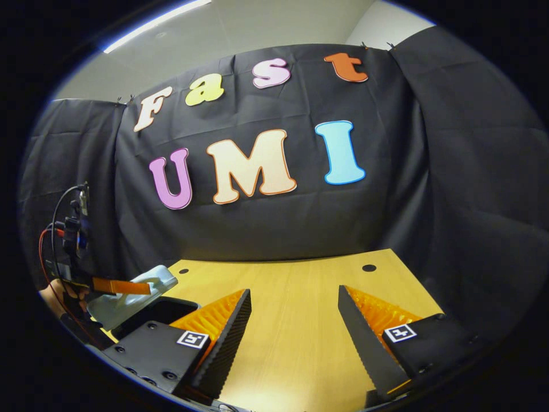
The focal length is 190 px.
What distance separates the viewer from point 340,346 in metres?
0.28

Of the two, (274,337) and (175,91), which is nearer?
(274,337)

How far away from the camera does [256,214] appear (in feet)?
2.48

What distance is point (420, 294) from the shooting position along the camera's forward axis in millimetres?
345

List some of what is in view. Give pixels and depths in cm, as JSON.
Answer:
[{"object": "booth wall", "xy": [279, 229], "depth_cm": 75.3}]

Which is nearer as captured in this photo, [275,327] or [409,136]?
[275,327]

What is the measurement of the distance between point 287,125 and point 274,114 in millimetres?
86

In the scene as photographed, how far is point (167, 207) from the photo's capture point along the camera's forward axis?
802 millimetres

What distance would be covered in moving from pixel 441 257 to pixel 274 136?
3.351 feet

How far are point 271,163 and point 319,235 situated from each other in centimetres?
38.5

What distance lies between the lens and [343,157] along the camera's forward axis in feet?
2.21

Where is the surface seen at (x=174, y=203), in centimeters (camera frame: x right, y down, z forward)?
(-48.1, -1.7, 78.6)

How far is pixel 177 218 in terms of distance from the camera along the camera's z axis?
0.81 m

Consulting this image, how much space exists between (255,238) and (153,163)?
68.5 cm

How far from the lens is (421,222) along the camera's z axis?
668 millimetres

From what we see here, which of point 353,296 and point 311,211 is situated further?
point 311,211

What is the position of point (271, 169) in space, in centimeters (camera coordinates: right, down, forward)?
(-1.2, -16.8, 71.9)

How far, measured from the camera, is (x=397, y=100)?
582mm
